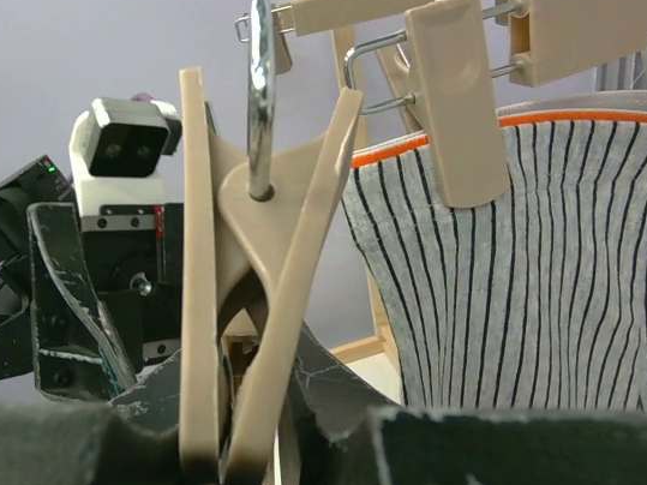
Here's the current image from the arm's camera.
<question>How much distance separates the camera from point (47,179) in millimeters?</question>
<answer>326 millimeters</answer>
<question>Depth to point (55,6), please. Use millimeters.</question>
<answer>568 millimeters</answer>
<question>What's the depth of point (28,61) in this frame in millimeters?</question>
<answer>582 millimeters</answer>
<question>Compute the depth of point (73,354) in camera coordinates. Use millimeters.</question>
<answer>242 millimeters</answer>
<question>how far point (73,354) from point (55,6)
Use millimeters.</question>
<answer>499 millimeters</answer>
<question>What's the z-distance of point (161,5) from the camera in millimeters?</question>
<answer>597 millimeters</answer>
